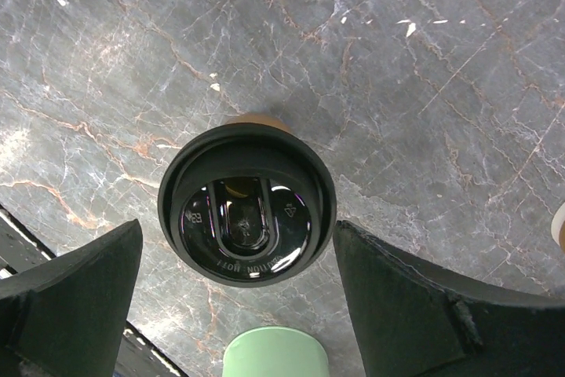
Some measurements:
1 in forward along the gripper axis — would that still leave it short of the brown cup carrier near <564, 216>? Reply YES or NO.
YES
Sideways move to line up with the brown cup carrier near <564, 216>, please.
Probably 0.241 m to the right.
